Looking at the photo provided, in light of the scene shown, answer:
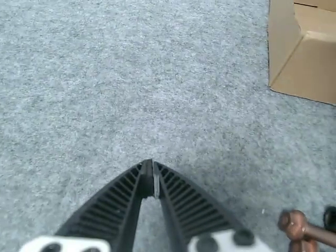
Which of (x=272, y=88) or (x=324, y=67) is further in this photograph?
(x=272, y=88)

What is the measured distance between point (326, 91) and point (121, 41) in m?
0.217

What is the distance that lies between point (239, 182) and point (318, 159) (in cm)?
7.8

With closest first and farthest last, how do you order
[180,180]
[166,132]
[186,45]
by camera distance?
[180,180], [166,132], [186,45]

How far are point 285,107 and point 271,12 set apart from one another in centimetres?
14.2

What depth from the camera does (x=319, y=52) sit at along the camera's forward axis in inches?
7.79

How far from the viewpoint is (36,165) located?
0.183 meters

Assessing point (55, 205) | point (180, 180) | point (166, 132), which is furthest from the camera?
point (166, 132)

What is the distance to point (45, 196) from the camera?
17.1 cm

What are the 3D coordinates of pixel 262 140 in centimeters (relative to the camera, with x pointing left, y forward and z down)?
(-8.4, 21.1, 1.3)

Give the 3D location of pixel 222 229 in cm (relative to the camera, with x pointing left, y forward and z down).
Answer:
(-1.9, 8.1, 3.5)

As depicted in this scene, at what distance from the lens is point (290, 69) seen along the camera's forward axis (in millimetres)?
218

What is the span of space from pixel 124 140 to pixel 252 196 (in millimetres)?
111

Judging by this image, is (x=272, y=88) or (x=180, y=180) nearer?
(x=180, y=180)

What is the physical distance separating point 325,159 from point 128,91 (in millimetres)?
187

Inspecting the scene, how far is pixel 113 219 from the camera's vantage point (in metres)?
0.088

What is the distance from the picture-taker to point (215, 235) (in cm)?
7.6

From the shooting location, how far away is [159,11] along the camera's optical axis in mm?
302

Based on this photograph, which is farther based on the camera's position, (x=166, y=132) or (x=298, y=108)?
(x=298, y=108)

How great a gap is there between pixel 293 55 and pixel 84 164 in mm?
198

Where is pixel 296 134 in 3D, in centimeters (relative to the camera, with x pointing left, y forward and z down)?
(-11.8, 21.8, 0.8)

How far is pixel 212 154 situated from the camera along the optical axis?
0.653 ft

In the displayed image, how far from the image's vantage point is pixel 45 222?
0.532 ft
